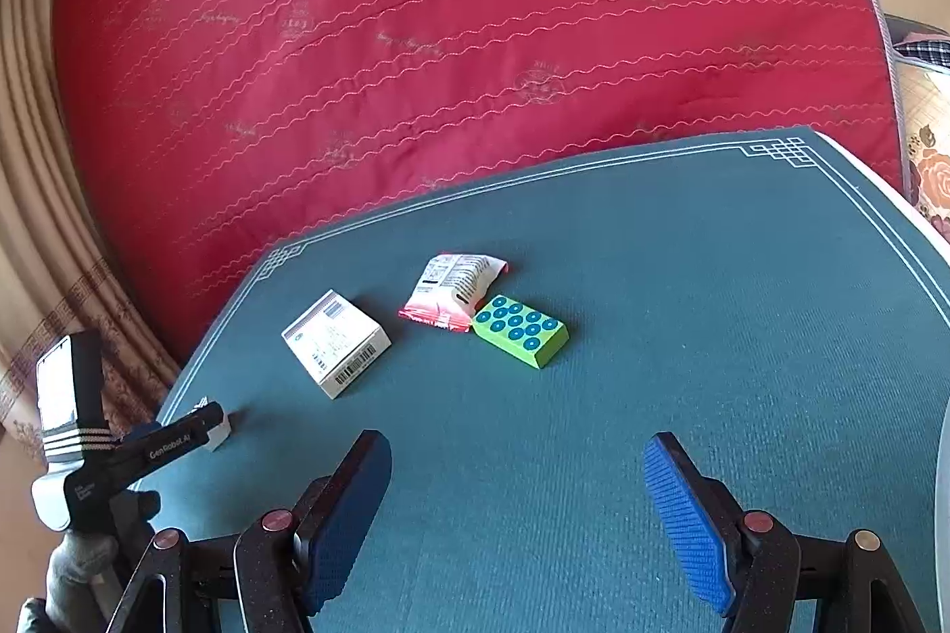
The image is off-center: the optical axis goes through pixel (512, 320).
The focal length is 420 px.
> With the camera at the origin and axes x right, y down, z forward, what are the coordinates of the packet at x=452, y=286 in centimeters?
(-4.4, -2.8, 29.1)
